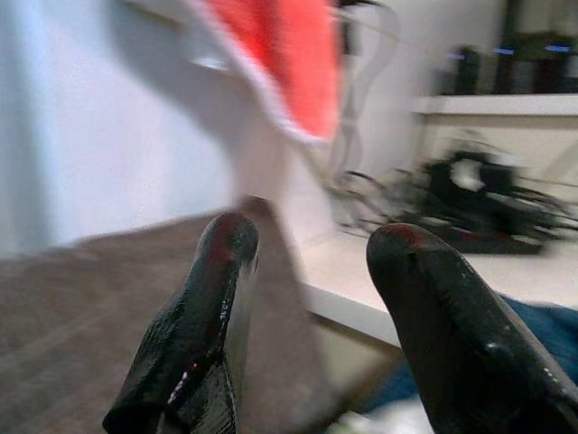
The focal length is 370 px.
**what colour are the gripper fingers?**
They're mostly glossy black.

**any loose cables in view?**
Yes, a tangle of them.

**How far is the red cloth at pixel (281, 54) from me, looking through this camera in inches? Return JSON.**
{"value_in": 9.8}

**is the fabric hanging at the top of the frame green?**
No, it's red with a pale edge.

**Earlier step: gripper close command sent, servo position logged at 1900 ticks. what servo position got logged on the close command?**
1900 ticks

